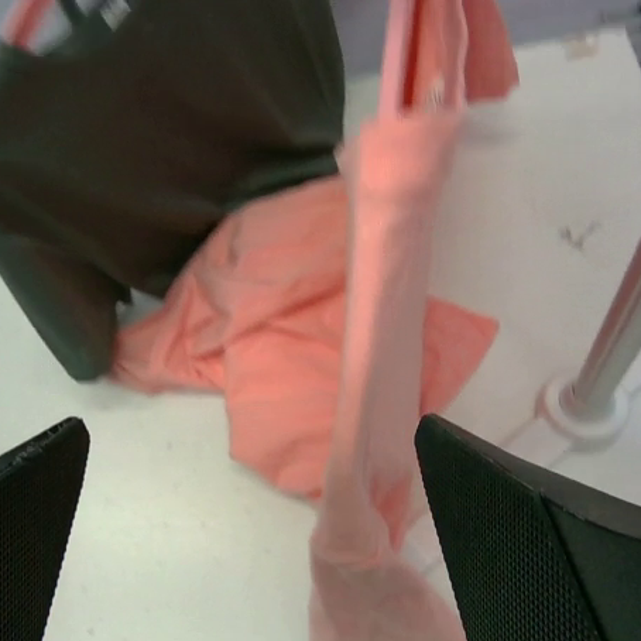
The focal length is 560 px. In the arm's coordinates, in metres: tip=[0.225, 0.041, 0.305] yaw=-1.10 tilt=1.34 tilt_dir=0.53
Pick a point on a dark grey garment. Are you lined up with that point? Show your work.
Dark grey garment: pixel (113, 144)
Where the gripper would land if lowered vertically: (370, 544)
Offset right in the picture ≈ -0.159 m
Offset up in the picture ≈ 0.287 m
Picture right, in the arm's axes = (cos(yaw), sin(yaw)) = (cos(-1.10), sin(-1.10)) = (0.454, -0.891)
Picture up, in the arm's axes = (-sin(yaw), cos(yaw)) = (0.891, 0.454)
Move = offset right × picture right + offset up × picture up = -0.159 × (0.454, -0.891) + 0.287 × (0.891, 0.454) = (0.184, 0.272) m
Goal = tip + move = (0.225, 0.041) + (0.184, 0.272) = (0.409, 0.313) m
Length of the move = √(0.184² + 0.272²) = 0.328 m
Lined up (within 0.02 m)? 0.328 ≥ 0.02, so no
